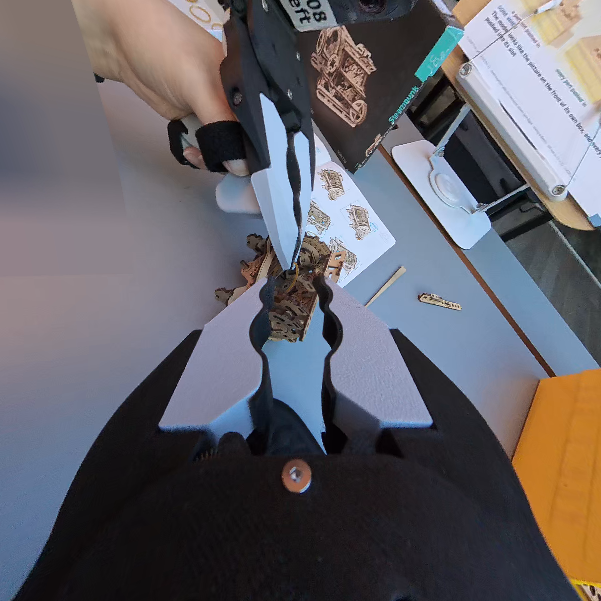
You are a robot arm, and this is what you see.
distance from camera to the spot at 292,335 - 195 mm.
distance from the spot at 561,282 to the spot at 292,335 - 3522 mm.
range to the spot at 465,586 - 38 mm.
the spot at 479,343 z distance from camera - 367 mm.
